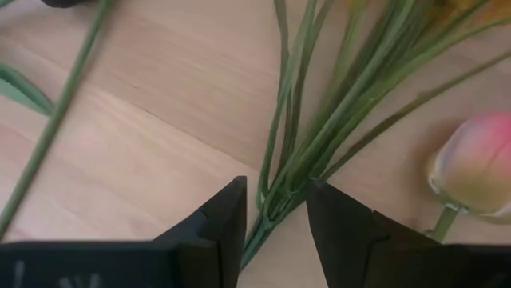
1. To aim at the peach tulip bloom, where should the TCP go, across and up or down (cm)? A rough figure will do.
right by 7 cm, up by 1 cm
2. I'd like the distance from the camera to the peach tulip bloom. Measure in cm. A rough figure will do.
~10 cm
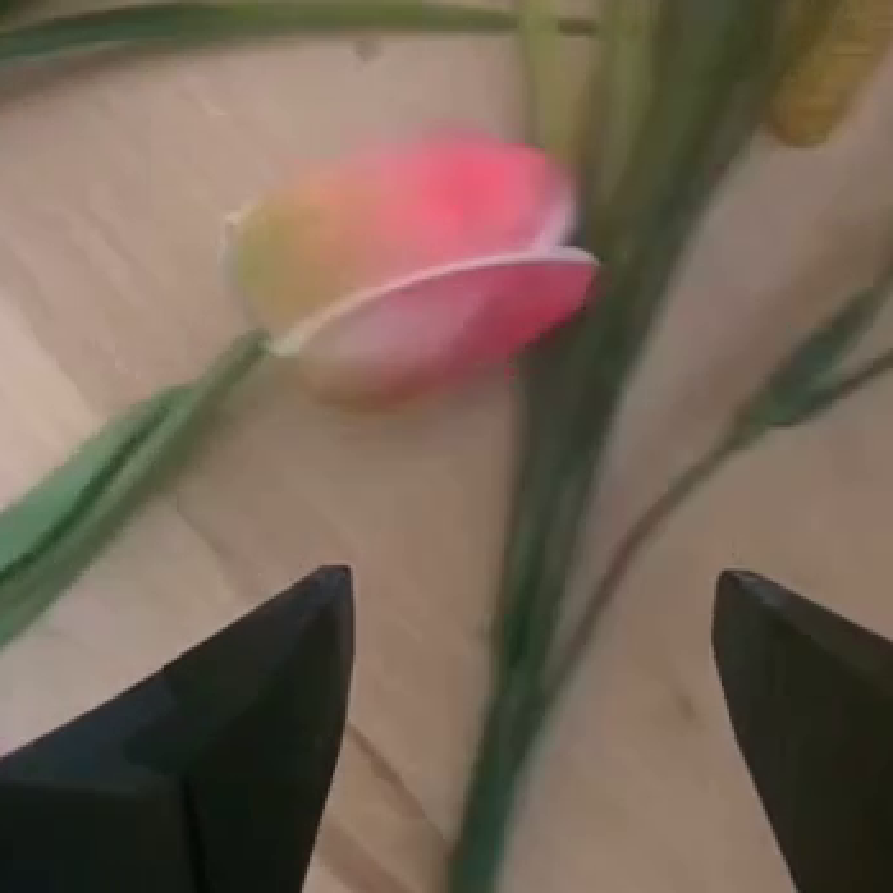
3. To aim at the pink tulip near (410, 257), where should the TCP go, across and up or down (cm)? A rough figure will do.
left by 2 cm, up by 4 cm
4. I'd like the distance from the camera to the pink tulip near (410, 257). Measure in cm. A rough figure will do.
~10 cm
